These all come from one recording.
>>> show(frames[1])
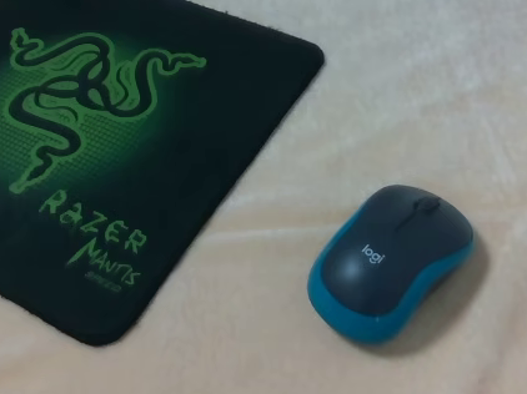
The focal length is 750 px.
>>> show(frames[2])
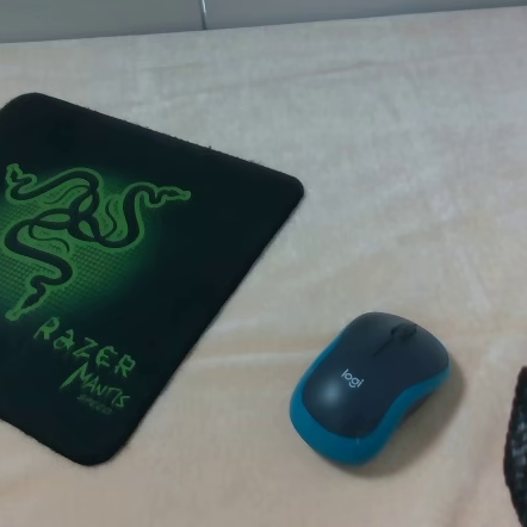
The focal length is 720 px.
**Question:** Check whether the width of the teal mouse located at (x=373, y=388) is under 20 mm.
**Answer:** Nope

